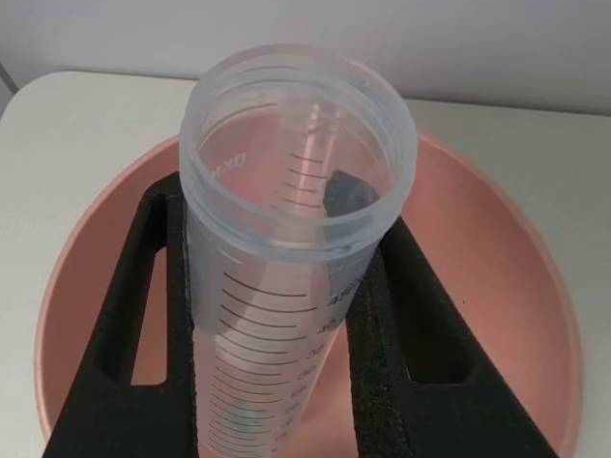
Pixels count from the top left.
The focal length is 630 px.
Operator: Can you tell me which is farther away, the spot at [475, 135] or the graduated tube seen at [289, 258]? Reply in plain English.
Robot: That's the spot at [475, 135].
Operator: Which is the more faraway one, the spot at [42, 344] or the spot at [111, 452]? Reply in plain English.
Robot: Probably the spot at [42, 344].
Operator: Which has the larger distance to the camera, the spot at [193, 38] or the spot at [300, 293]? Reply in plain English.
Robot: The spot at [193, 38], I'd say.
